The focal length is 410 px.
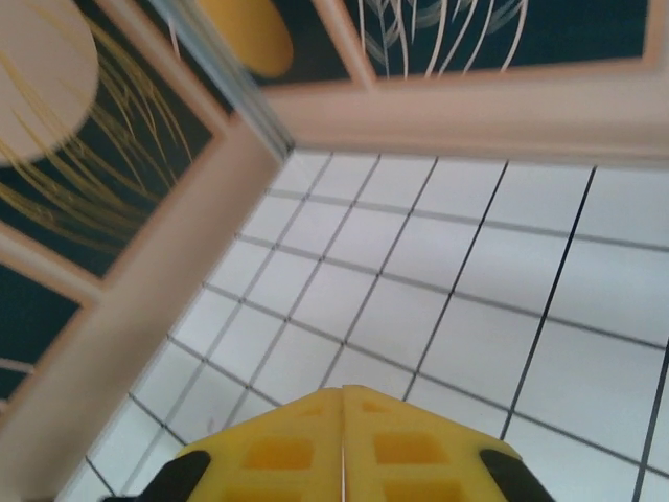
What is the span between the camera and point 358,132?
27.77 inches

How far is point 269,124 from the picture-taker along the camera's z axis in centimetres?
79.1

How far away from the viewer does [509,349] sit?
41.0cm

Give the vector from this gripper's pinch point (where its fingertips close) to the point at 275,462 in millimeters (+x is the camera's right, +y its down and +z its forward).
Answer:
(-12, 2, -21)

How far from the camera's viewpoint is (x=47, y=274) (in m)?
0.58

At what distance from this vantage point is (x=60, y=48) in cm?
53.8

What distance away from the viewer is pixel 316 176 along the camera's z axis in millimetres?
711

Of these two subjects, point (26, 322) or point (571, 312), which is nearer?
point (571, 312)

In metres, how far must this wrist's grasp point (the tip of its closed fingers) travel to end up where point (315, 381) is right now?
0.42

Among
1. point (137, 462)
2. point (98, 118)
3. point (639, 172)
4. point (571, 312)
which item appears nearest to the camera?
point (571, 312)

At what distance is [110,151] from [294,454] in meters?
0.66

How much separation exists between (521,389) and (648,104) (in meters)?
0.32

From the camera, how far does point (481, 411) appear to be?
0.39m

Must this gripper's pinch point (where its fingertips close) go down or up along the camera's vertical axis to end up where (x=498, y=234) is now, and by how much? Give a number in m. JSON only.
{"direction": "up", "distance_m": 0.059}

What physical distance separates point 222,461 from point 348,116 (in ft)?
2.21

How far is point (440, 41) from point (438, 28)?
16 millimetres

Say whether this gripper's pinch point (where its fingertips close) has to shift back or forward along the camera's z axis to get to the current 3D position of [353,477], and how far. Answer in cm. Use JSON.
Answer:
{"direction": "back", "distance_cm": 3.5}

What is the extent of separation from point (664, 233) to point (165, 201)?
67.2cm

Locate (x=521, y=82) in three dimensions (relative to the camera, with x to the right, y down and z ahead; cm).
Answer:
(21.5, -19.9, 47.1)

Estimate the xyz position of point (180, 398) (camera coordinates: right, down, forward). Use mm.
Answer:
(-216, 202, 577)

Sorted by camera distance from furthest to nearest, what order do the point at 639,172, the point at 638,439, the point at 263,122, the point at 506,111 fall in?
1. the point at 263,122
2. the point at 506,111
3. the point at 639,172
4. the point at 638,439

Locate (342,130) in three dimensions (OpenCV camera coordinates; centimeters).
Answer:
(1.4, -21.9, 72.2)

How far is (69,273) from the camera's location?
1.958 ft

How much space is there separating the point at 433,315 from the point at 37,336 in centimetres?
54.7

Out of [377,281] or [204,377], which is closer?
[377,281]

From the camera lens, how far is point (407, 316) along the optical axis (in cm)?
48.4
